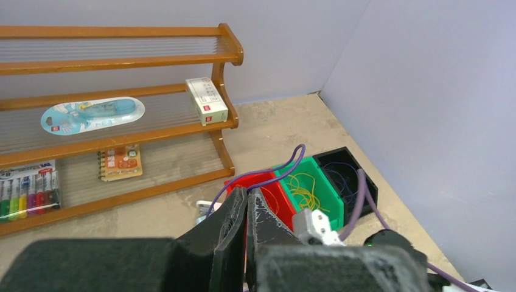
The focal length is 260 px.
Input: Determine whether the small white box at (x=210, y=106) is wider than 9.8 cm. Format: JSON
Output: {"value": false}
Input: checking depth order, the black bin at (x=338, y=163) or the small white box at (x=210, y=106) nearer the camera? Format: JSON
Output: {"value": "small white box"}
Input: Estimate how far the black bin at (x=338, y=163) lies from the small white box at (x=210, y=106) in the physical scene. Use cm. Round it. Format: JSON
Output: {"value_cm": 40}
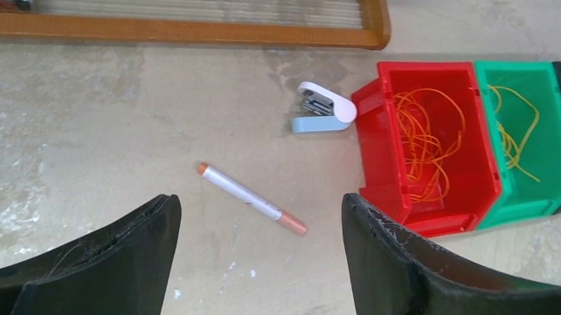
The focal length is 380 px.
Input: Determine whether the red bin at (x=441, y=207) is wider than 7 cm. Format: JSON
Output: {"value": true}
Input: Estimate how far the red bin at (x=441, y=207) lies from the green bin at (x=531, y=198) in the physical scene. Use cm. Round it. Format: JSON
Output: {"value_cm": 12}
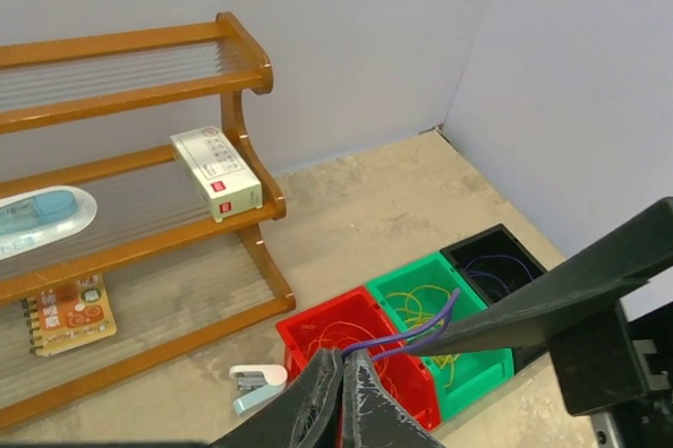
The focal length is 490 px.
Input: Estimate how far the small white box at (x=230, y=187) lies from the black bin at (x=491, y=259) in the physical scene. Use cm. Round it. Format: JSON
Output: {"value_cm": 38}
